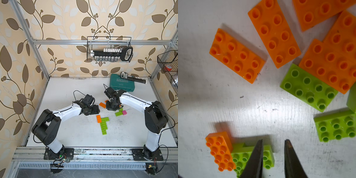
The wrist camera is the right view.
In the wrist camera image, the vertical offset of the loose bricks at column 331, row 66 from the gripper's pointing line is 5.9 centimetres up.
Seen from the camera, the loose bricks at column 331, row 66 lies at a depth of 11.3 centimetres.
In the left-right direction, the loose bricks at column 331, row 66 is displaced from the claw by 6.5 centimetres right.
